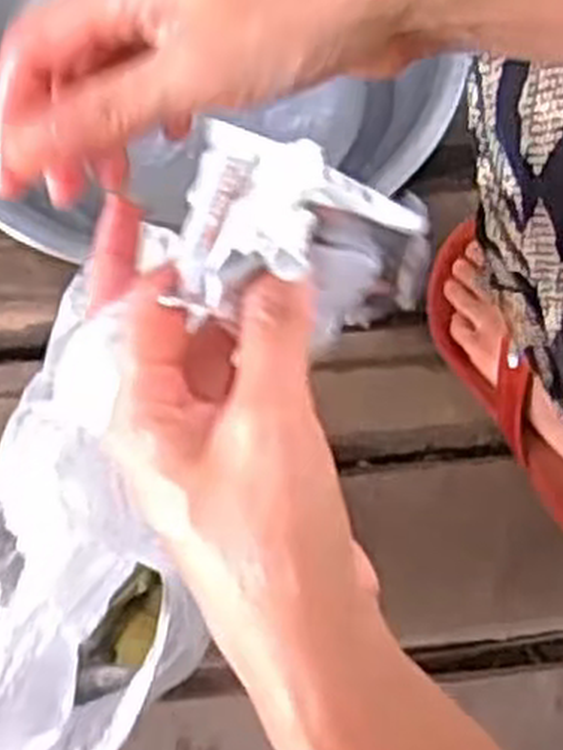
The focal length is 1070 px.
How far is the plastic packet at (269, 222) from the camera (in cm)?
30.4
